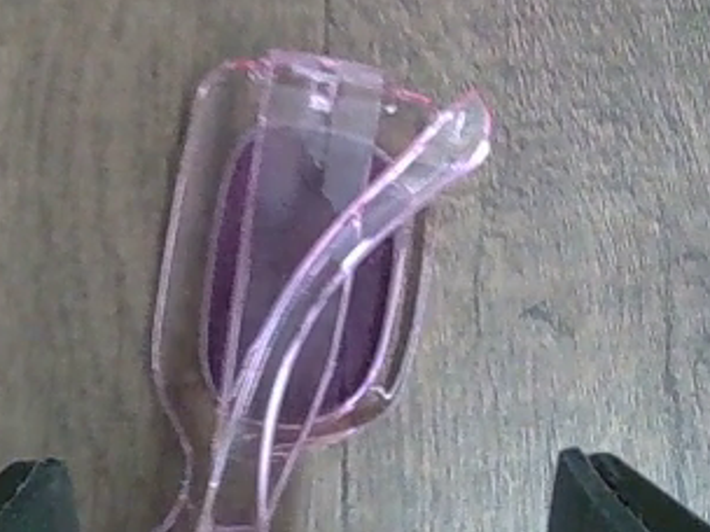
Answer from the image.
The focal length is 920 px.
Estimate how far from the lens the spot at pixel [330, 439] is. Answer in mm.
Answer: 160
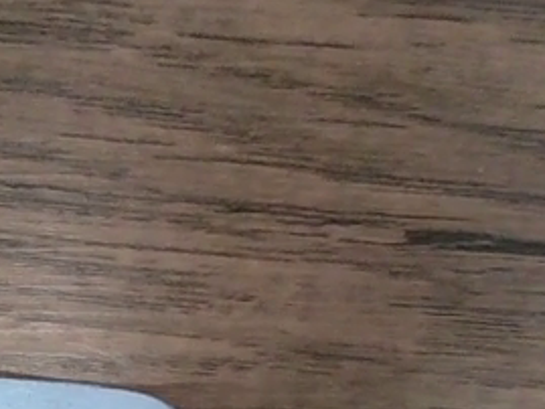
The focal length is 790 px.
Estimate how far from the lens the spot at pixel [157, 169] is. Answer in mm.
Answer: 93
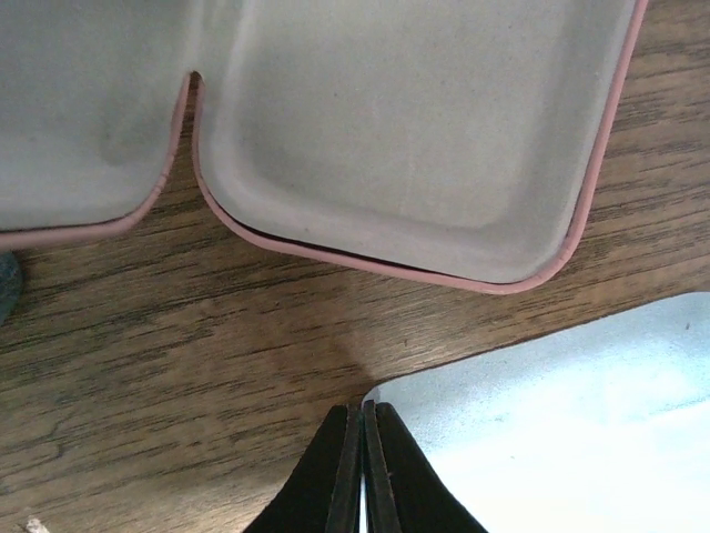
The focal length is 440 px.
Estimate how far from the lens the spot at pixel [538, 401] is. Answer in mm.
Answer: 104
